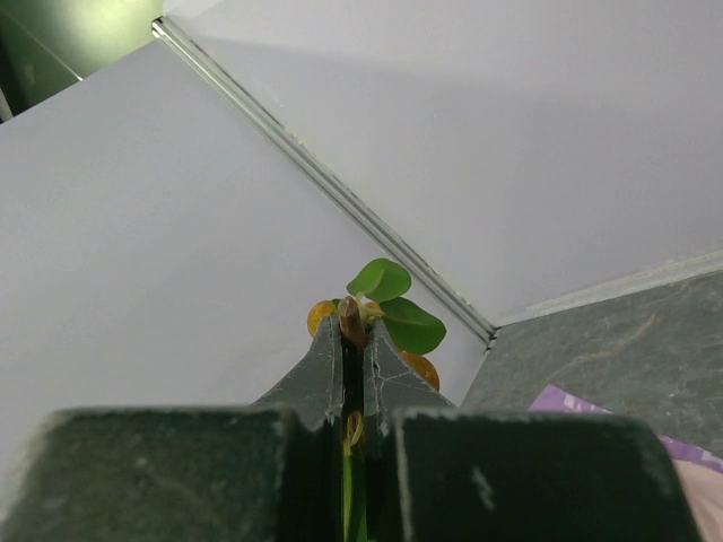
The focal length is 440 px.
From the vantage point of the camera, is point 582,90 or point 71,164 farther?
point 71,164

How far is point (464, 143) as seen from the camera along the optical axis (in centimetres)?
69.4

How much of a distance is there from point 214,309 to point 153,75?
0.478 m

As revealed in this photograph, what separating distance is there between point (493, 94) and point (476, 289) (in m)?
0.439

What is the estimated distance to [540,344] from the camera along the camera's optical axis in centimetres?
76.7

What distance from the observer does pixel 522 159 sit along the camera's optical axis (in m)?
0.655

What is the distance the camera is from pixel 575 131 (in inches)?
22.85

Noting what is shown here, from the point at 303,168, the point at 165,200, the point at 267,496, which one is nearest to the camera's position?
the point at 267,496

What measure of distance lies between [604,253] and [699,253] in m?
0.123

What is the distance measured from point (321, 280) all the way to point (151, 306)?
0.308 metres

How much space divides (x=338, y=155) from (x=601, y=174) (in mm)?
483

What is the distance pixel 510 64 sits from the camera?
1.859 feet

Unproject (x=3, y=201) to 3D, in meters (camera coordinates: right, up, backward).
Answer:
(-0.565, 0.112, -0.691)

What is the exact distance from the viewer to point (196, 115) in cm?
86.2

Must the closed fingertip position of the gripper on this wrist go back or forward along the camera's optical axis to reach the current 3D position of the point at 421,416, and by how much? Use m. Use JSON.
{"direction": "back", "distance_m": 0.115}

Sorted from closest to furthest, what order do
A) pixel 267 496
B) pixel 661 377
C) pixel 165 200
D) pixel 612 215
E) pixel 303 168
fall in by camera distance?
pixel 267 496, pixel 661 377, pixel 612 215, pixel 165 200, pixel 303 168

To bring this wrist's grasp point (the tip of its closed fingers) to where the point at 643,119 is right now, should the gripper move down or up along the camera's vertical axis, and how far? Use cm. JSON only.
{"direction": "up", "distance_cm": 20.1}

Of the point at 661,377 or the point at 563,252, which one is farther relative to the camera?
the point at 563,252

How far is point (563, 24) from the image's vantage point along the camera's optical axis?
50.0 cm

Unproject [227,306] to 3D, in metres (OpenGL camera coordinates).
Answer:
(-0.238, -0.061, -0.787)

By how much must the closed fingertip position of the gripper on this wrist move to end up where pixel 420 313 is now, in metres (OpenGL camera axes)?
(0.026, 0.001, -0.027)

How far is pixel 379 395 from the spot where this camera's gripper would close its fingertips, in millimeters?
67

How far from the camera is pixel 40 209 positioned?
2.321ft

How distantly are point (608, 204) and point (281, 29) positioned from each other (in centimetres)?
59.0

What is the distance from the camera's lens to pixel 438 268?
0.957 meters

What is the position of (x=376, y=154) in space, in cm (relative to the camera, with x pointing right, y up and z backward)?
(2.9, 22.1, -82.3)

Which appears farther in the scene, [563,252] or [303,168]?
[303,168]
